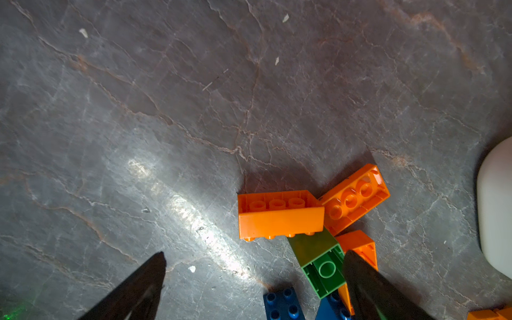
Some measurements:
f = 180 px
### How far should the hand move laterally to line up with the orange brick located at (x=279, y=219)? Answer in inches. Digits only. Positive means right.
0.8

### What is the remaining forward travel for the fingers to reach the orange brick located at (x=279, y=219)? Answer in inches. Digits only.
1.5

### How far must the fingertips go to be at the green brick located at (x=323, y=271)? Answer in inches. Digits only.
2.9

